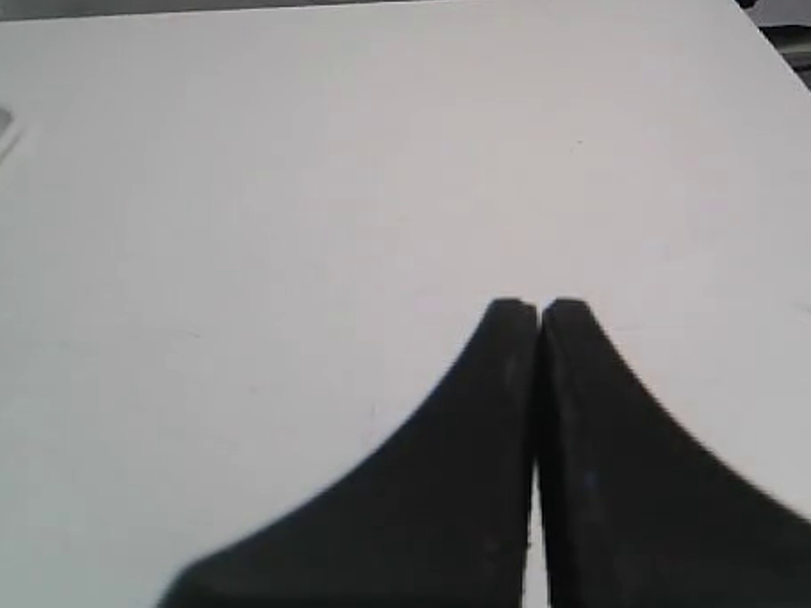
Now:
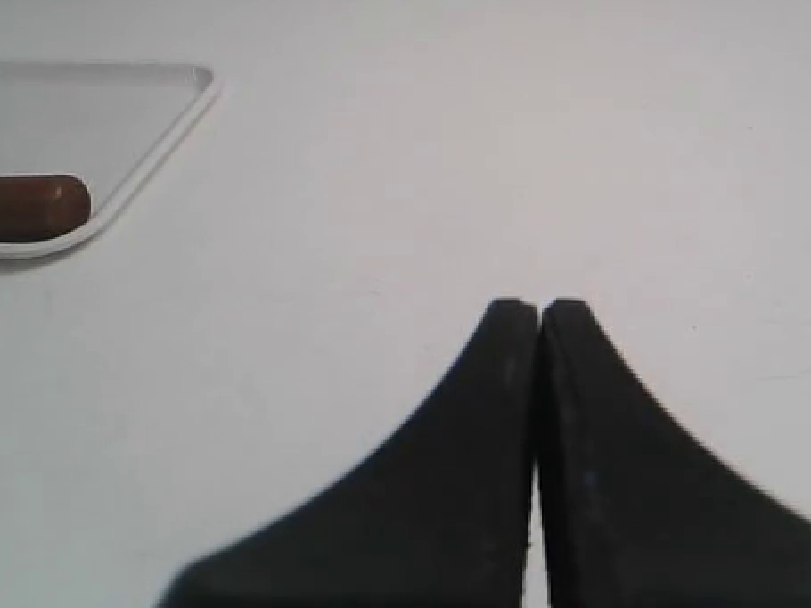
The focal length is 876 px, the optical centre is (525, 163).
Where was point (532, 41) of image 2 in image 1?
[362, 66]
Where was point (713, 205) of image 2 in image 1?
[543, 220]
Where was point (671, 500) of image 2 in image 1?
on the gripper
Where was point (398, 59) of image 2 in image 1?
[220, 90]
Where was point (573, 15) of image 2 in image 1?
[404, 37]
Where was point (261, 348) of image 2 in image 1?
[64, 409]
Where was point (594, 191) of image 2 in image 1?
[425, 214]
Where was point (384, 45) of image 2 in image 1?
[204, 75]
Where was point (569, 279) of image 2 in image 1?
[400, 305]
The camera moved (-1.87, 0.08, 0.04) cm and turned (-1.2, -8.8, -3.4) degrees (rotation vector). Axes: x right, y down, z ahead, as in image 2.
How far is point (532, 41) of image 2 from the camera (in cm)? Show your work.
Same point in image 1: (362, 66)
Lens distortion: small
With the camera's turn undone = (362, 66) rotated by (1.2, 8.8, 3.4) degrees = (505, 44)
Disparity in x = 505 - 532 = -27 px
Pixels from centre = 505 - 525 = -20 px
Depth = (focal length × move right - pixels from centre × move ahead) / disparity = (876 × (-1.87) - (-20) × 0.04) / (-27) = (-1638.12 - (-0.8)) / (-27) = -1637.32 / (-27) = 60.6 cm
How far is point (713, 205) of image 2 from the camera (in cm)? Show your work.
Same point in image 1: (543, 220)
Lens distortion: small
With the camera's turn undone = (543, 220) rotated by (1.2, 8.8, 3.4) degrees = (676, 207)
Disparity in x = 676 - 713 = -37 px
Pixels from centre = 676 - 525 = 151 px
Depth = (focal length × move right - pixels from centre × move ahead) / disparity = (876 × (-1.87) - 151 × 0.04) / (-37) = (-1638.12 - 6.04) / (-37) = -1644.16 / (-37) = 44.4 cm
